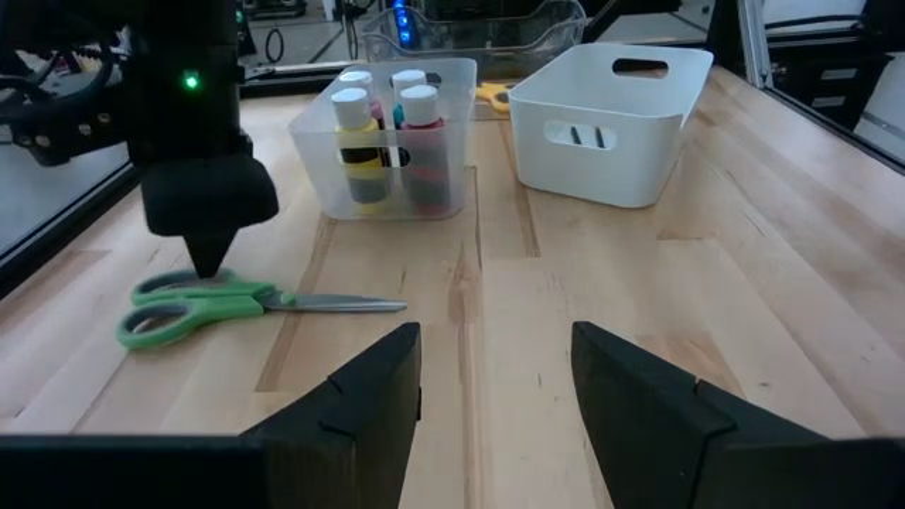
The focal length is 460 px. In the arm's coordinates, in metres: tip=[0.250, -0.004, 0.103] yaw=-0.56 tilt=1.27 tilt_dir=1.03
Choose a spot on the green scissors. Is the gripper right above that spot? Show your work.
Green scissors: pixel (226, 306)
Going straight down, the gripper lands: below the image
Gap right in the image ≈ -0.173 m
Gap up in the image ≈ 0.146 m
Image right, in the arm's axes = (cos(yaw), sin(yaw)) = (cos(-0.56), sin(-0.56)) = (0.847, -0.531)
Image up, in the arm's axes = (-sin(yaw), cos(yaw)) = (0.531, 0.847)
Move = gap right × image right + gap up × image up = -0.173 × (0.847, -0.531) + 0.146 × (0.531, 0.847) = (-0.069, 0.216) m
Goal = tip + move = (0.250, -0.004) + (-0.069, 0.216) = (0.181, 0.212) m
Distance to move = √((-0.069)² + 0.216²) = 0.227 m
Lined up (within 0.02 m)? 0.227 ≥ 0.02, so no
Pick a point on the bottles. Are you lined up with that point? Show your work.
Bottles: pixel (359, 146)
Going straight down, the gripper lands: below the image
Gap right in the image ≈ -0.089 m
Gap up in the image ≈ 0.256 m
Image right, in the arm's axes = (cos(yaw), sin(yaw)) = (cos(-0.56), sin(-0.56)) = (0.847, -0.531)
Image up, in the arm's axes = (-sin(yaw), cos(yaw)) = (0.531, 0.847)
Move = gap right × image right + gap up × image up = -0.089 × (0.847, -0.531) + 0.256 × (0.531, 0.847) = (0.061, 0.264) m
Goal = tip + move = (0.250, -0.004) + (0.061, 0.264) = (0.311, 0.260) m
Distance to move = √(0.061² + 0.264²) = 0.271 m
Lined up (within 0.02 m)? 0.271 ≥ 0.02, so no
